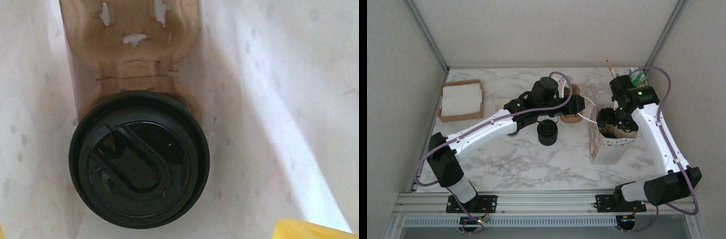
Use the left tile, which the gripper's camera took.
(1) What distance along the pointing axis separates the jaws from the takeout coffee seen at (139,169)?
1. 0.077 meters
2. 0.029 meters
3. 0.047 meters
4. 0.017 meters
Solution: 1
